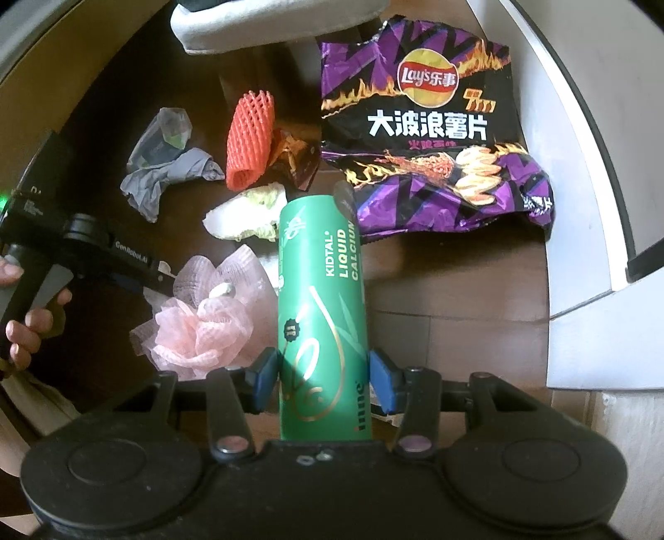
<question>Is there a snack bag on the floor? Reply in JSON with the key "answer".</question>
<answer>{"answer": "yes"}</answer>
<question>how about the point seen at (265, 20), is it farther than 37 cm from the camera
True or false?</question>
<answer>False</answer>
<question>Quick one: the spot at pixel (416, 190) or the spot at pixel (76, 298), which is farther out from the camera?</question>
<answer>spot at pixel (76, 298)</answer>
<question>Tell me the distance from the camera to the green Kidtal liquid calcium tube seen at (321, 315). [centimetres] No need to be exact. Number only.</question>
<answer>13</answer>
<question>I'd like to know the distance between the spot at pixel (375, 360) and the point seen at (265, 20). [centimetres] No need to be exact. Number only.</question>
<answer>28</answer>
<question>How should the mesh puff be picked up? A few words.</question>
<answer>Gently pinch its bunched middle.</answer>
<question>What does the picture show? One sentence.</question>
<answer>A black gripper holds a green cylindrical container above a brown floor scattered with a chip bag, a pink mesh puff, a red foam net and other litter, while a hand holds a black device at the left.</answer>
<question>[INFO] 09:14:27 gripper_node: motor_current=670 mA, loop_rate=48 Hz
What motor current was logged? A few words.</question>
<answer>670 mA</answer>
